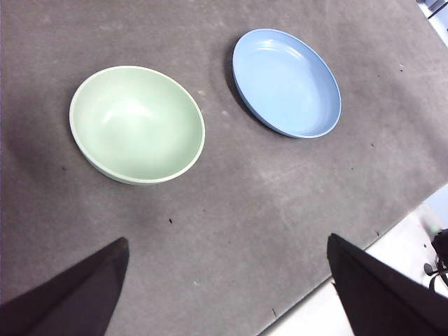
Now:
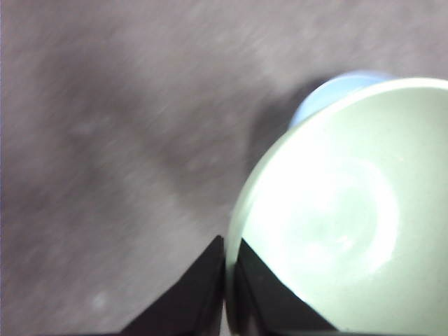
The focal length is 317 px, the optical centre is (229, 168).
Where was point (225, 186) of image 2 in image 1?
[194, 78]
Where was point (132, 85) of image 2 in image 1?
[136, 13]
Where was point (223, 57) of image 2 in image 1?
[192, 10]
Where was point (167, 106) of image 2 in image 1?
[157, 28]
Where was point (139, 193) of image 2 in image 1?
hidden
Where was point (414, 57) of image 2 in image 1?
[310, 35]
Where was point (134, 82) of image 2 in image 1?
[137, 11]
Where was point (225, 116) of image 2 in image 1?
[194, 41]
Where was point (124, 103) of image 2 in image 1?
[131, 21]
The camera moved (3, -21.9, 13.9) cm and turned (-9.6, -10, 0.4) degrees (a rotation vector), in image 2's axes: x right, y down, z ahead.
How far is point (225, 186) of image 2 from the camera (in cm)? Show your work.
Match in image 1: (194, 78)
Lens distortion: small
Corrected for the turn = (194, 78) rotated by (9.6, 10, -0.4) degrees = (248, 18)
Disparity in y = 18 − 186 = -168 px
Pixels from centre = 18 − 168 = -150 px
Depth = (focal length × move down − pixels from centre × move ahead) / disparity = (317 × (-21.9) − (-150) × 13.9) / (-168) = (-6942.3 − (-2085)) / (-168) = -4857.3 / (-168) = 28.9 cm
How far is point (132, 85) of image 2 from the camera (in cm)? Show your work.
Match in image 1: (136, 13)
Lens distortion: small
Corrected for the turn = (136, 13) rotated by (9.6, 10, -0.4) degrees = (186, -51)
Disparity in y = -51 − 85 = -136 px
Pixels from centre = -51 − 168 = -219 px
Depth = (focal length × move down − pixels from centre × move ahead) / disparity = (317 × (-21.9) − (-219) × 13.9) / (-136) = (-6942.3 − (-3044.1)) / (-136) = -3898.2 / (-136) = 28.7 cm
